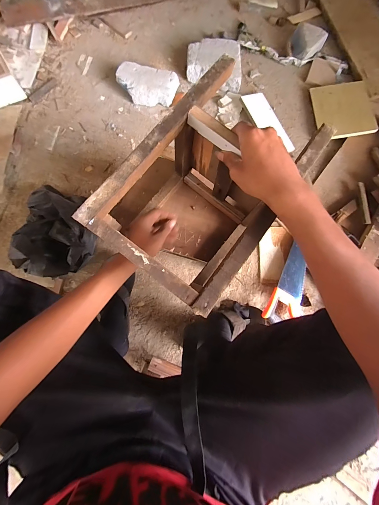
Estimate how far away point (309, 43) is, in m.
0.88
